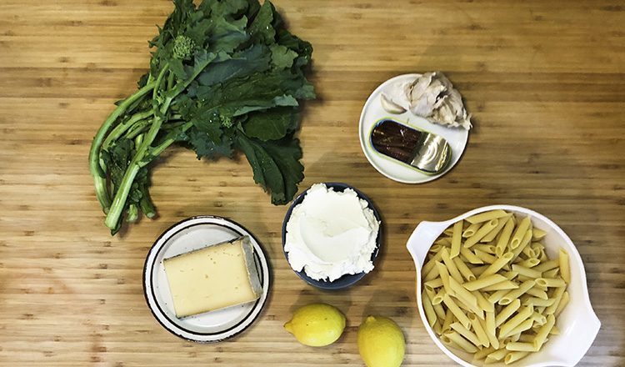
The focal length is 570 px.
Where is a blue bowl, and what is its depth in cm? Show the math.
Location: (346, 277)
Edges: (332, 182), (333, 289)
Apparent span = sqrt((333 - 332)^2 + (289 - 182)^2) = 107 px
True span: about 13.0 cm
Distance from the camera = focal length * true span / apparent span = 570 * 13.0 / 107 = 69.3 cm
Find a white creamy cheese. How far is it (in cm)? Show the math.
Location: (331, 233)
Edges: (300, 271), (359, 198)
Apparent span = sqrt((359 - 300)^2 + (271 - 198)^2) = 94 px
True span: about 11.1 cm
Distance from the camera = focal length * true span / apparent span = 570 * 11.1 / 94 = 67.3 cm
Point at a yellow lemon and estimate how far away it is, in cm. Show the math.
Location: (316, 324)
Edges: (284, 326), (344, 323)
Apparent span = sqrt((344 - 284)^2 + (326 - 323)^2) = 60 px
True span: about 7.2 cm
Distance from the camera = focal length * true span / apparent span = 570 * 7.2 / 60 = 68.4 cm
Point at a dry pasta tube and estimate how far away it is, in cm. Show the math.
Location: (487, 216)
Edges: (464, 219), (509, 213)
Apparent span = sqrt((509 - 464)^2 + (219 - 213)^2) = 45 px
True span: about 5.3 cm
Distance from the camera = focal length * true span / apparent span = 570 * 5.3 / 45 = 67.1 cm
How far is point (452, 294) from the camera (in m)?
0.65
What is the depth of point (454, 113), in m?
0.70
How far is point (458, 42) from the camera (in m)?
0.74
